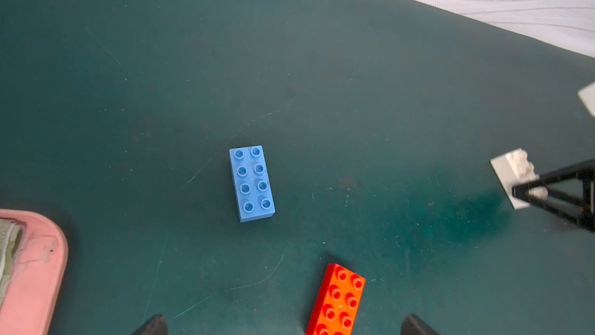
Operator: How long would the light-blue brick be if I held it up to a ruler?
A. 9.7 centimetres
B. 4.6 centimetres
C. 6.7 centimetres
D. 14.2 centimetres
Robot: C.
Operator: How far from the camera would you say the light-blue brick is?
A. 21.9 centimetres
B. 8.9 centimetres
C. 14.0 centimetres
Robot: A.
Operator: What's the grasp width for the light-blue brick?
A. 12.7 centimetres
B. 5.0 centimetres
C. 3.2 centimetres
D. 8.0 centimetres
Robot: C.
